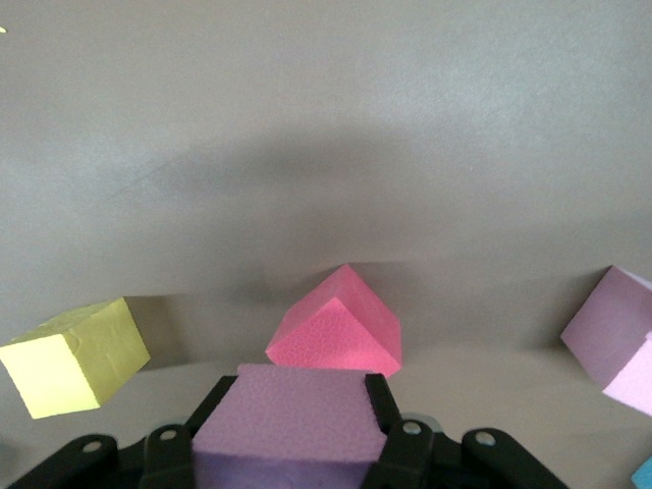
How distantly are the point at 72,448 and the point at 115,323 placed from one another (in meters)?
0.23

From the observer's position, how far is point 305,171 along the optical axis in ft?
0.88

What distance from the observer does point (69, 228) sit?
0.31 meters

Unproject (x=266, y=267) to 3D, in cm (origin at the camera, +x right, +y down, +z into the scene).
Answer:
(-4.6, 1.6, 29.1)

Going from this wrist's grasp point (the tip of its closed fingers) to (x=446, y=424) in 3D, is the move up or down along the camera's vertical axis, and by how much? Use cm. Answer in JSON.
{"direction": "down", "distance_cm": 7.8}

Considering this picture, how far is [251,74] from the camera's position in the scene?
0.26 m

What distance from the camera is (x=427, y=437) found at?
110mm

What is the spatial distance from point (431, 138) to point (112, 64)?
8.71 inches

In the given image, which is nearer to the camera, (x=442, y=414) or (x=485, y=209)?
(x=485, y=209)

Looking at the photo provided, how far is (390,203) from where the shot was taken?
0.867 feet

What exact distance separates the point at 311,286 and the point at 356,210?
66 mm

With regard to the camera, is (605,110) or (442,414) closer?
(605,110)

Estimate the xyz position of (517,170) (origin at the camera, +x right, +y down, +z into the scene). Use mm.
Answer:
(118, -47, 246)

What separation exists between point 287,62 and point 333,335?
6.79 inches

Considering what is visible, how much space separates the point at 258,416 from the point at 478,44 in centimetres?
23.1

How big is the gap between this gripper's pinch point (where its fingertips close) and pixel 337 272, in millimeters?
121

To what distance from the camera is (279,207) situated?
27.7cm

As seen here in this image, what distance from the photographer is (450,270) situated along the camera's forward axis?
0.27 m

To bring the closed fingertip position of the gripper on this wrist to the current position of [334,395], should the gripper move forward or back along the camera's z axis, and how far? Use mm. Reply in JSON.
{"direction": "back", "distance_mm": 22}

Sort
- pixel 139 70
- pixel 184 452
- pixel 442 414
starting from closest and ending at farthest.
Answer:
1. pixel 184 452
2. pixel 139 70
3. pixel 442 414

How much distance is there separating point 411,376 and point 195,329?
0.17 metres

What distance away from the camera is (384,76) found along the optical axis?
0.799 feet

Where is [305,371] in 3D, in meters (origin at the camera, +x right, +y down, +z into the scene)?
(-0.010, 0.051, 0.160)

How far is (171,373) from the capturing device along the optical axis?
33.3 cm

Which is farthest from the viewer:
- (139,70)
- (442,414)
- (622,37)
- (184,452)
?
(442,414)

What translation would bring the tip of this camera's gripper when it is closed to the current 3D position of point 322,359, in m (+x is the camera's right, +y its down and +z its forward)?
(0.007, 0.007, 0.069)
